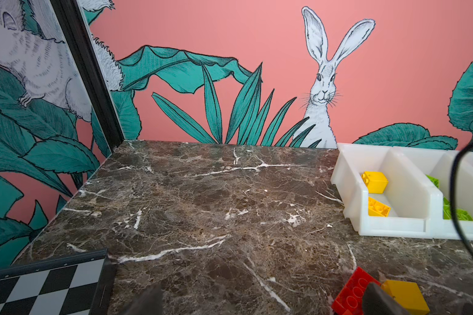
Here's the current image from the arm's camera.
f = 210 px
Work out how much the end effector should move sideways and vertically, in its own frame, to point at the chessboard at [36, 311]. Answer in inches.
left by 8.7 in, down by 4.5 in
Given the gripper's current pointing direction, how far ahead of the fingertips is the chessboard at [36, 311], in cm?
6.3 cm
